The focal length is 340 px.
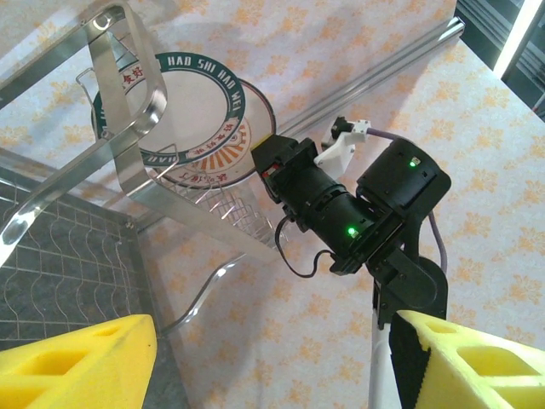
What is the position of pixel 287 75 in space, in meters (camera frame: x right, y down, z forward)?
(0.040, -0.272, 0.700)

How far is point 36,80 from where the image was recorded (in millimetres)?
423

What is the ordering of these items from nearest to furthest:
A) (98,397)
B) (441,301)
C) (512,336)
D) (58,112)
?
1. (98,397)
2. (441,301)
3. (58,112)
4. (512,336)

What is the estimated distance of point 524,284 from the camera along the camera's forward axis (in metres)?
0.624

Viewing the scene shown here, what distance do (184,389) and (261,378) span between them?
0.172 metres

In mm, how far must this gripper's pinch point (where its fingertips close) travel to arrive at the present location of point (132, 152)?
265

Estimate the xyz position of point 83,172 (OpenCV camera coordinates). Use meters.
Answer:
(-0.178, -0.031, 0.319)

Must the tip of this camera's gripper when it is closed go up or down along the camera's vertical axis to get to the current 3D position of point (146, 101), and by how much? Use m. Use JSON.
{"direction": "up", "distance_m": 0.129}

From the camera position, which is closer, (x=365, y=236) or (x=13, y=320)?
(x=365, y=236)

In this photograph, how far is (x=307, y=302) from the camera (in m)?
0.760

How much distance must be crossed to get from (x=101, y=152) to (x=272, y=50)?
16.89 inches

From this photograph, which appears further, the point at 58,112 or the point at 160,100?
the point at 58,112

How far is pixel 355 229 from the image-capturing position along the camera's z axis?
12.37 inches

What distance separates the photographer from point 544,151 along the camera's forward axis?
659 millimetres

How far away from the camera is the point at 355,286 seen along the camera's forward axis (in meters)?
0.733

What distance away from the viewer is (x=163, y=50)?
1.739 ft

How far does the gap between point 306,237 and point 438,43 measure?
0.540 m

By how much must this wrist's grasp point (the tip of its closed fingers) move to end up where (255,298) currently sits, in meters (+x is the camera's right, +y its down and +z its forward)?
(-0.031, 0.189, 0.710)

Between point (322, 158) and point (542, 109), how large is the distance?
10.111 feet

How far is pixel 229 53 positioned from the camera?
58.9cm

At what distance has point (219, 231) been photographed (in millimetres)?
432

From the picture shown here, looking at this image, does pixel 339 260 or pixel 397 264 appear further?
pixel 339 260

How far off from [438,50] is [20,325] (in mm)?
968

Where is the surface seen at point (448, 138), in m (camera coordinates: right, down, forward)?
(0.396, -0.147, 0.732)

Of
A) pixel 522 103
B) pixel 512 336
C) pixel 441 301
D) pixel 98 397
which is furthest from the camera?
pixel 522 103

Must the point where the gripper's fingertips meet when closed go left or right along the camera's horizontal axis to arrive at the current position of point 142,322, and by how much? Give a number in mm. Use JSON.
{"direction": "left", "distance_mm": 34}

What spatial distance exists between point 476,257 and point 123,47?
711mm
